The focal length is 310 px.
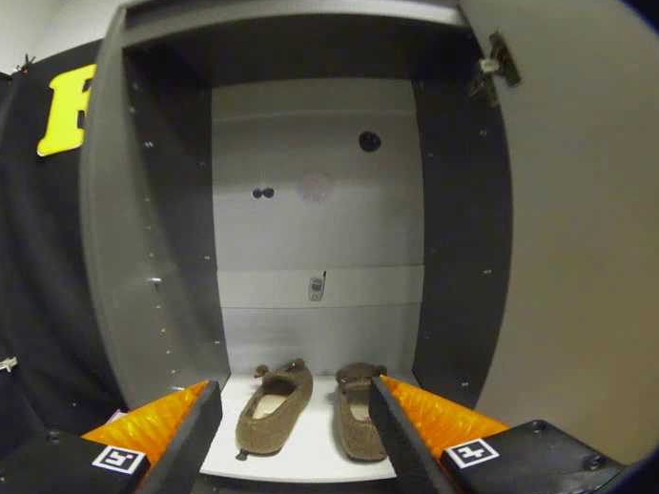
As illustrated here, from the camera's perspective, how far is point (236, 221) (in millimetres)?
494

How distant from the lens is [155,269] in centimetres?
30.9

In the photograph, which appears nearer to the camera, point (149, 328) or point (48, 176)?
point (149, 328)

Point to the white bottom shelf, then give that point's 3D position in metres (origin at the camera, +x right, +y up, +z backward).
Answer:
(307, 458), at (-0.018, -0.306, -0.309)

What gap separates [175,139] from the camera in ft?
1.141

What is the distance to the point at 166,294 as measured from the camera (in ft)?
1.078

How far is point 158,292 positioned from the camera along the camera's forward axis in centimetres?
31.1

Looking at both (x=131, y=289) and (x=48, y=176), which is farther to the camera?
(x=48, y=176)

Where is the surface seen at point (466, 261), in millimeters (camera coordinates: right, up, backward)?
(167, -20, -353)

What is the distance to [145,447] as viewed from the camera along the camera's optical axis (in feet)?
0.248

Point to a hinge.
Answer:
[492,67]

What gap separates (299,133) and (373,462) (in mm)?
557

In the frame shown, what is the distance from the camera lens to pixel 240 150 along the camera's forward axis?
47.8 centimetres

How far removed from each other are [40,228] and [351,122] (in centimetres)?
86.2

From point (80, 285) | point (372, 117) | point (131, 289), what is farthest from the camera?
point (80, 285)

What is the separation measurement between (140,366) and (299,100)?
0.496 meters

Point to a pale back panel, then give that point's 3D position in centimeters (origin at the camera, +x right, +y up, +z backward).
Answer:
[316, 210], at (-2.1, 6.7, -49.6)

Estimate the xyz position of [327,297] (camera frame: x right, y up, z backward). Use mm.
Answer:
(-2, -96, -516)

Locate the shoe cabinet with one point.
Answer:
(175, 210)

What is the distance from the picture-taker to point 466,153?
328mm

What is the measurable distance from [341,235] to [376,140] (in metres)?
0.187
